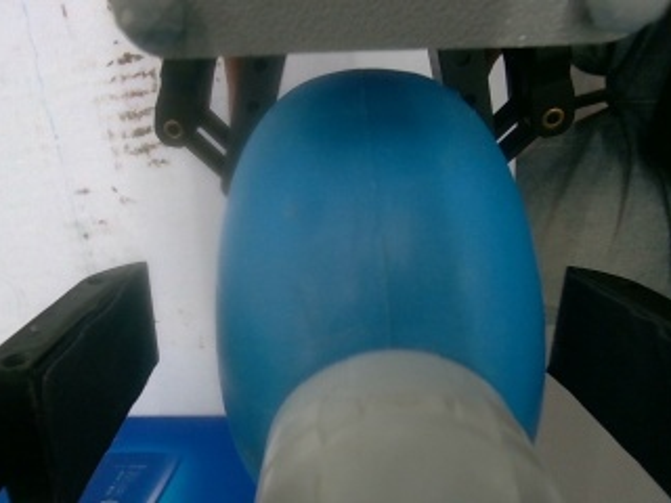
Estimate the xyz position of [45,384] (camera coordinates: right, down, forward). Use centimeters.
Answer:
(-4.5, 2.1, 6.8)

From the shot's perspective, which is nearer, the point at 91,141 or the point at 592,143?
the point at 91,141

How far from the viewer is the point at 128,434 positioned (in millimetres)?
334

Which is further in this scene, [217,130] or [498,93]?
[498,93]

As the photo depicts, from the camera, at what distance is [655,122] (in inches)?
15.69

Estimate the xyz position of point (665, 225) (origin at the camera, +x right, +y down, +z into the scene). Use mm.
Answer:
(281, -22, 404)

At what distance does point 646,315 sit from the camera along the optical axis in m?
0.087

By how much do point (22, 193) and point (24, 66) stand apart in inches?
3.36

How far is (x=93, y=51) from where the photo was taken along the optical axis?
277 mm

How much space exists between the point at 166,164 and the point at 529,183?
33.9 cm

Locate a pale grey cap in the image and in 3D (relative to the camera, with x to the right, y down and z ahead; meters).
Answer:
[407,441], at (0.006, 0.016, 0.038)

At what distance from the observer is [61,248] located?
31.6 centimetres

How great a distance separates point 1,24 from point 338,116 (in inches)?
12.73

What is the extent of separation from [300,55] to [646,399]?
0.834ft

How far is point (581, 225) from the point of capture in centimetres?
42.3

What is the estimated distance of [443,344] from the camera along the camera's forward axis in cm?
5.4

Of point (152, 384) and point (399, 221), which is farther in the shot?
point (152, 384)

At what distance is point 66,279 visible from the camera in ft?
1.059
